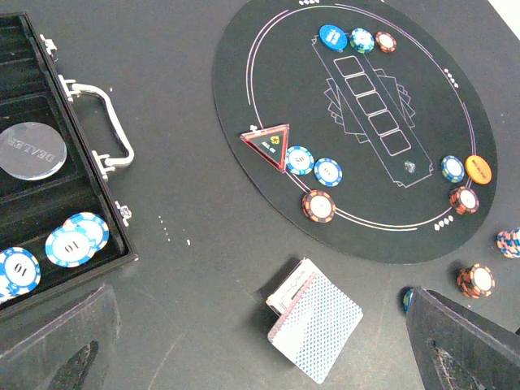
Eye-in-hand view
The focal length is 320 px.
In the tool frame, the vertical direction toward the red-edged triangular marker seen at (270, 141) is down.
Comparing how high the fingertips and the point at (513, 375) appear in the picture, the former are higher.
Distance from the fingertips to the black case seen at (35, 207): 29.7 cm.
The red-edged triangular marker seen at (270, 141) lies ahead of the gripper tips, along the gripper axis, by 32.7 cm.
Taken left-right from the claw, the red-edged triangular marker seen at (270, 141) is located 0.7 cm to the right.
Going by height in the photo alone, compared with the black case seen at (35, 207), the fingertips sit lower.
